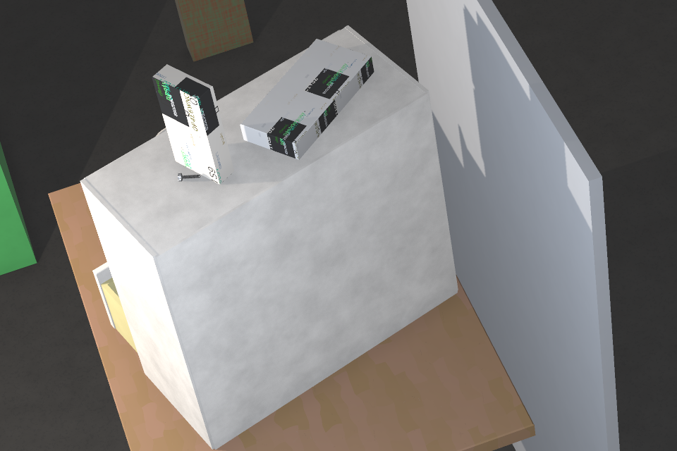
Of the box near (193, 123) and pixel (104, 29), the one sitting further away is pixel (104, 29).
Of pixel (99, 258) and pixel (354, 125), the one sitting further away is pixel (99, 258).
The distance between the lens and pixel (290, 356) is 3.09 m.
The box near (193, 123) and pixel (104, 29) sit about 2.34 m from each other.
Pixel (316, 369) lies at a distance from pixel (99, 258) of about 0.51 m.
The camera is separated from pixel (190, 202) by 2.85 m.
The camera sees pixel (397, 268) at a depth of 3.13 m.
